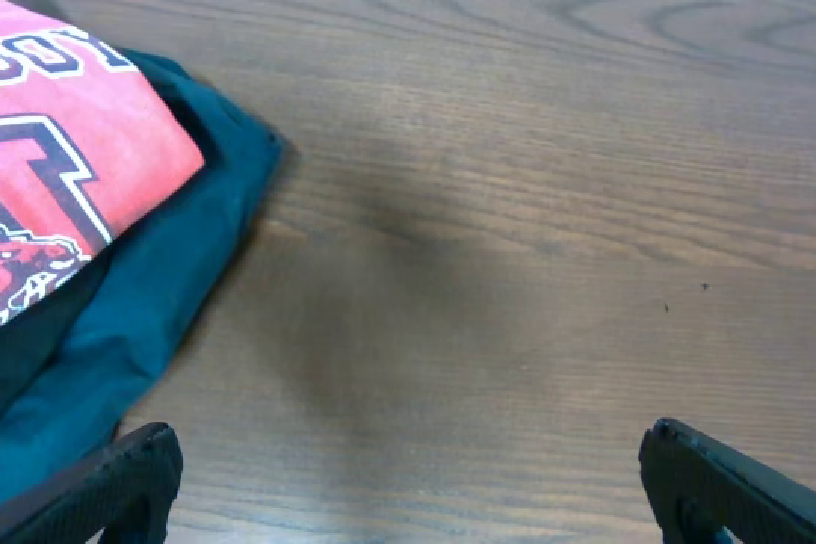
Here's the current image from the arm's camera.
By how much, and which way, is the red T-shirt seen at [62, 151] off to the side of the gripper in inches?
6 inches to the left, roughly.
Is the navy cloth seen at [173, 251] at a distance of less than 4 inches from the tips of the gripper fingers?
Nope
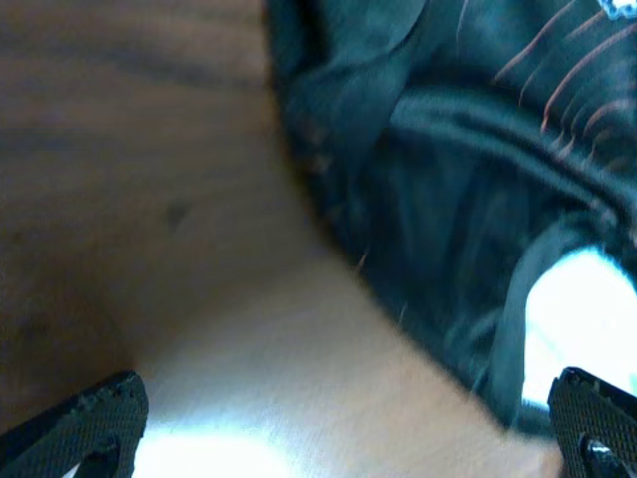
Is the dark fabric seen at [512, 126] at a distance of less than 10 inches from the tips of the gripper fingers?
Yep
